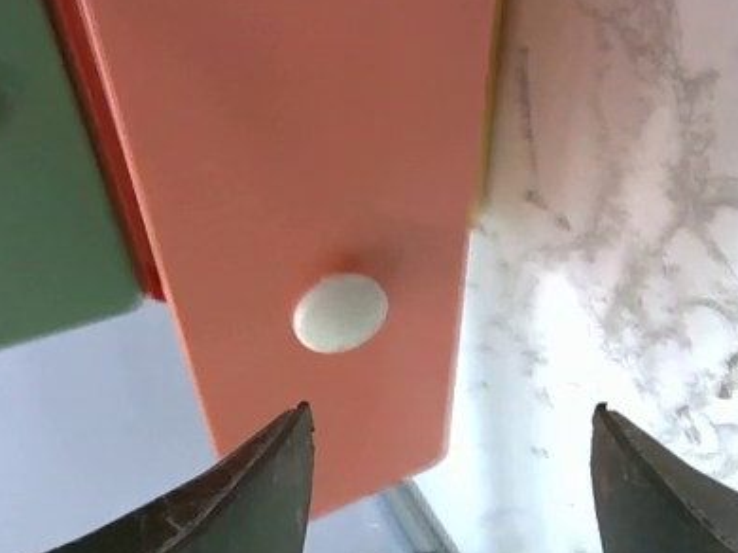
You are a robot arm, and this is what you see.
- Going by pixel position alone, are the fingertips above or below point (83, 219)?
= Below
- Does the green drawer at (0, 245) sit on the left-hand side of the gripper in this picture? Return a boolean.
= True
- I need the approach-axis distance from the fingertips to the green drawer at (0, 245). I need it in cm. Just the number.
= 9.6
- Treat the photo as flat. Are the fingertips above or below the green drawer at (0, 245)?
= Below
